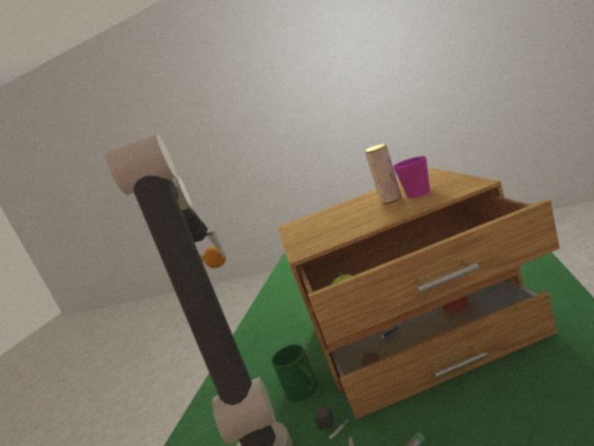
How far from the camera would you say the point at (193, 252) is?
73.9 cm or so.
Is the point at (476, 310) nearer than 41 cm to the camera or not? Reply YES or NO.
NO.
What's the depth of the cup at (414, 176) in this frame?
Roughly 89.8 cm.
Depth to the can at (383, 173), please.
About 92.9 cm.
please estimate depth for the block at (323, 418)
Looks like 79.5 cm.
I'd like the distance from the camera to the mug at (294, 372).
Roughly 89.1 cm from the viewpoint.
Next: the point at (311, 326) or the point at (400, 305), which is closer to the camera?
It looks like the point at (400, 305) is nearer.
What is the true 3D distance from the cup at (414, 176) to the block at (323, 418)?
Best guess: 54.2 cm.
